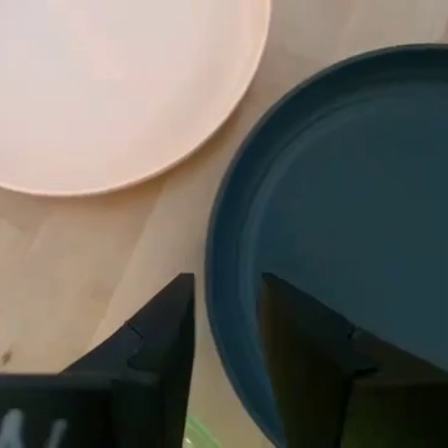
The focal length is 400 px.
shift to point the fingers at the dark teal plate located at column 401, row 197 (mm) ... right 88 / up 5
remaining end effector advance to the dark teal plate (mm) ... 85
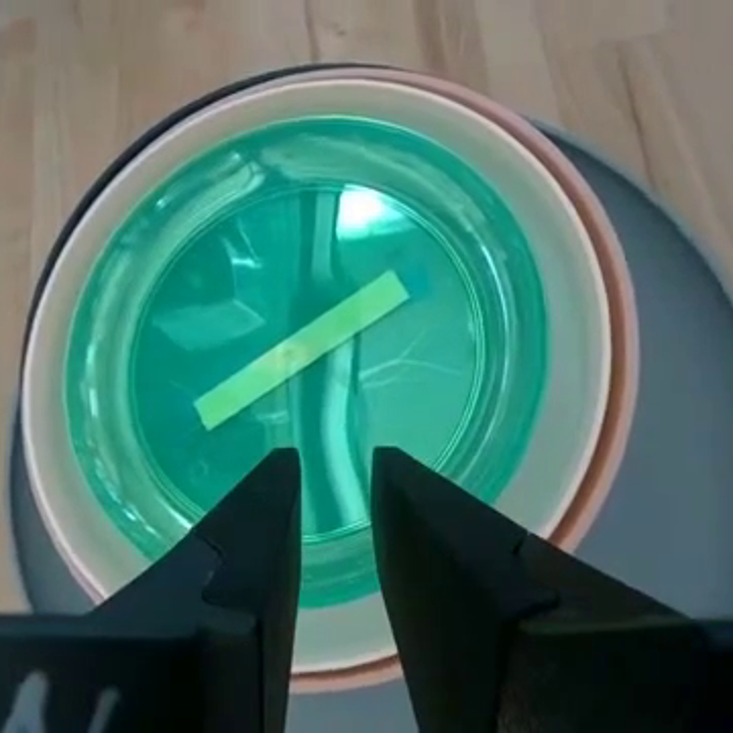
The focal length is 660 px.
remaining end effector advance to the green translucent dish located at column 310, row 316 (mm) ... 113
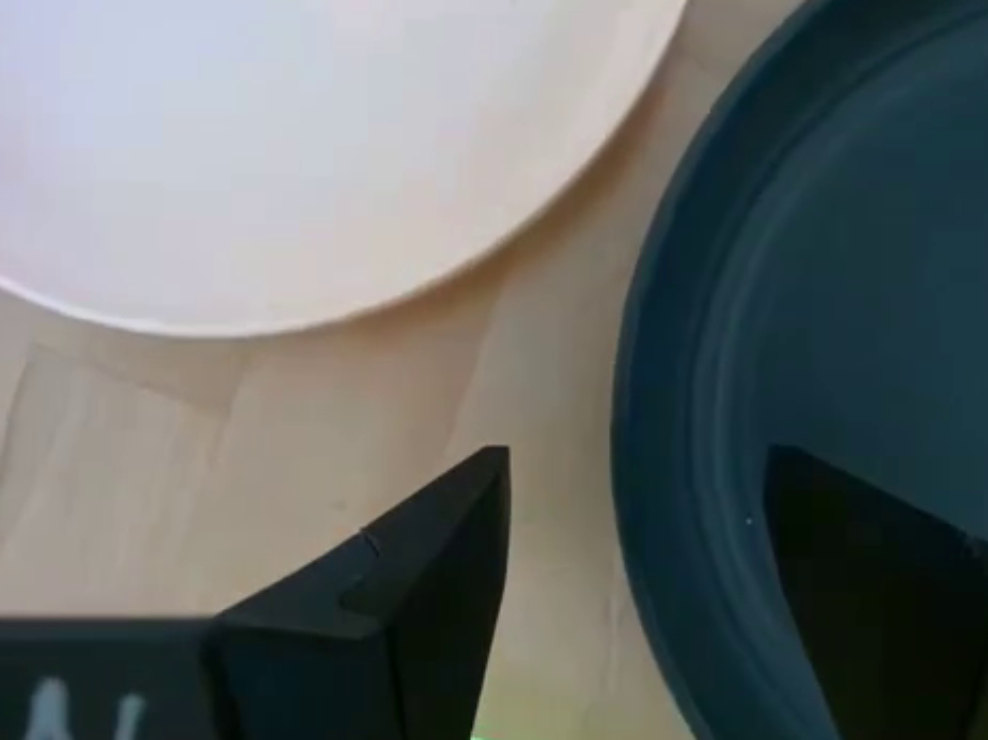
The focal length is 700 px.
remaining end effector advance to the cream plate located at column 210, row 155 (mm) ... 52
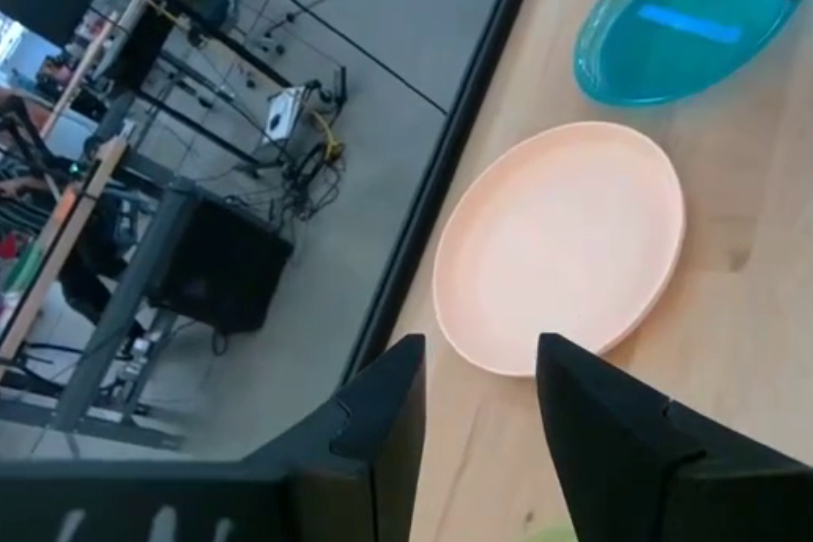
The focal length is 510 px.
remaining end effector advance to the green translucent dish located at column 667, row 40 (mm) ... 304
